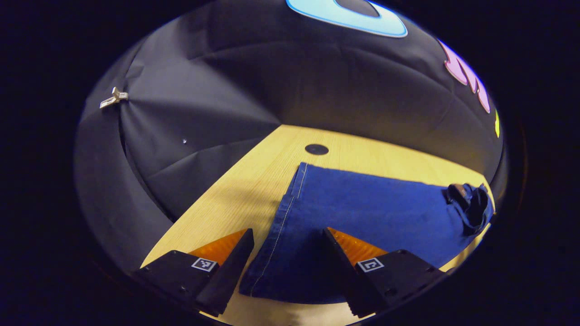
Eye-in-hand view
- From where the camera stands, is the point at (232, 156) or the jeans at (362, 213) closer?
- The jeans at (362, 213).
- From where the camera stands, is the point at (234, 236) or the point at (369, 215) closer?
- The point at (234, 236).
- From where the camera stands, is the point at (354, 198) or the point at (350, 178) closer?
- The point at (354, 198).
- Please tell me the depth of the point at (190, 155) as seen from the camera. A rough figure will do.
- Around 37 centimeters.
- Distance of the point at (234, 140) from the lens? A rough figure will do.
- Around 42 centimeters.
